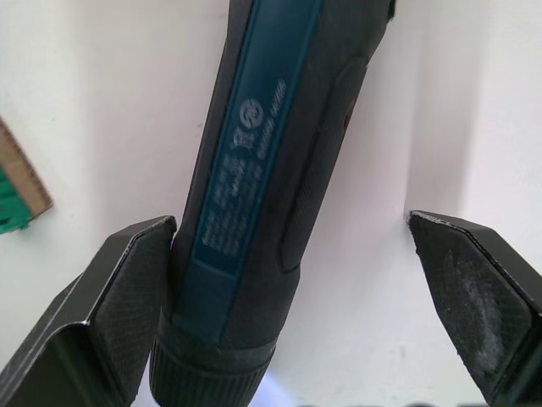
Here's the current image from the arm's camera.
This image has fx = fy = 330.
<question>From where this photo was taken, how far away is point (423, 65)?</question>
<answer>Estimated at 9 centimetres.</answer>
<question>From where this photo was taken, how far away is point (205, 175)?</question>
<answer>Estimated at 7 centimetres.</answer>
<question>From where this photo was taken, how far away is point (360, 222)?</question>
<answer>Estimated at 10 centimetres.</answer>
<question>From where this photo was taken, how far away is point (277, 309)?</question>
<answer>Estimated at 9 centimetres.</answer>
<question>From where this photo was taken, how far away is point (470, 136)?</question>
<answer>Estimated at 10 centimetres.</answer>
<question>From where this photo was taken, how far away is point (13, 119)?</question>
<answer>Estimated at 11 centimetres.</answer>
